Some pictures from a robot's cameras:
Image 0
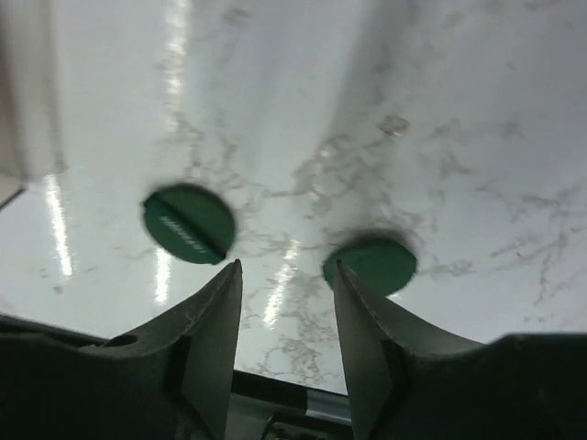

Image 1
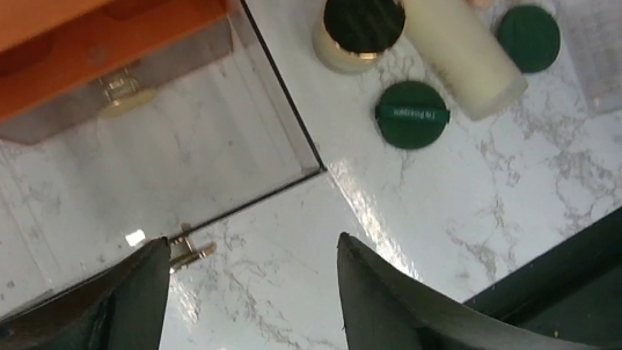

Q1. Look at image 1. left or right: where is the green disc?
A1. Right.

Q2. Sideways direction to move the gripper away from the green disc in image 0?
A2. Right.

